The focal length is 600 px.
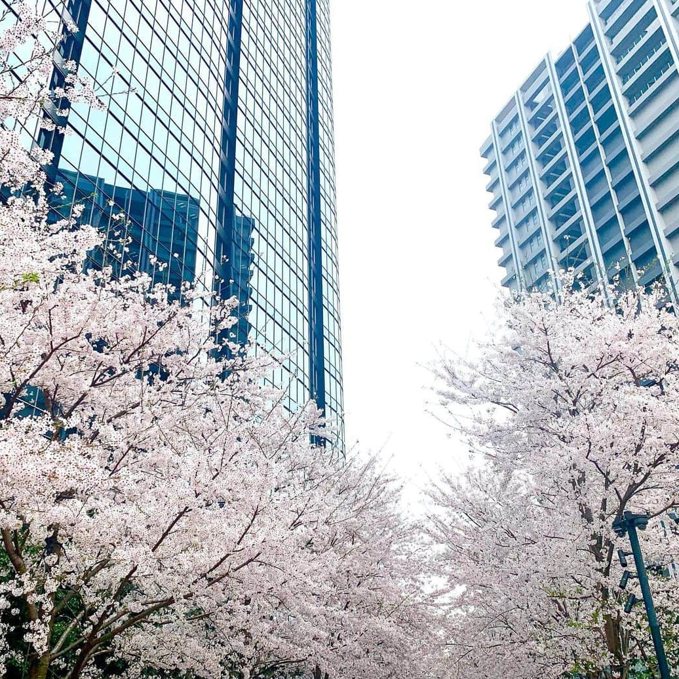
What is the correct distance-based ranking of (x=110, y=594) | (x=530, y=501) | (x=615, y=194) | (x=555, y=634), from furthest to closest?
(x=615, y=194)
(x=530, y=501)
(x=555, y=634)
(x=110, y=594)

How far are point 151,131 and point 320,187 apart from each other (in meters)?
24.6

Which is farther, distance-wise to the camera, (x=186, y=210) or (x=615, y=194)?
(x=615, y=194)

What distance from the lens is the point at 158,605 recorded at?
26.2 feet

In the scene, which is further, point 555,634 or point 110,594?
point 555,634

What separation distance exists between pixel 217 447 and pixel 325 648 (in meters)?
6.81

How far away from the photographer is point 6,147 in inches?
263

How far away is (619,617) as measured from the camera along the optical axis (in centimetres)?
1123

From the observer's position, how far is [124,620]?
8.87 m

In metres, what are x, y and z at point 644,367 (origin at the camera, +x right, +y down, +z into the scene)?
(6.50, 0.59, 12.81)

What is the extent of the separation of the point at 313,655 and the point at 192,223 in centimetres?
2110

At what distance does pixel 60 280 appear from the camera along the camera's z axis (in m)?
15.8

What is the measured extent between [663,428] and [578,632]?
4204 mm

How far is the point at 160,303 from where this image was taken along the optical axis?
13.6 meters

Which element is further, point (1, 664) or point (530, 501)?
point (530, 501)

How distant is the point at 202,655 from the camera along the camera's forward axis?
998cm

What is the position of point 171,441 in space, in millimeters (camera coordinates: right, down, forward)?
(-3089, 1873, 10986)

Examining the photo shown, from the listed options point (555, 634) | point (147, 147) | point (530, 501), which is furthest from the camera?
point (147, 147)

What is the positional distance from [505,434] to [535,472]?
48.2 inches

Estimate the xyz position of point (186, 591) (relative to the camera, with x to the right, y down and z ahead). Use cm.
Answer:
(-208, 343, 813)

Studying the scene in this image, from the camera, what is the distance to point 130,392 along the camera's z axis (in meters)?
10.6

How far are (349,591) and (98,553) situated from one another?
9463mm

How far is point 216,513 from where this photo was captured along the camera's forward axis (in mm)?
8684
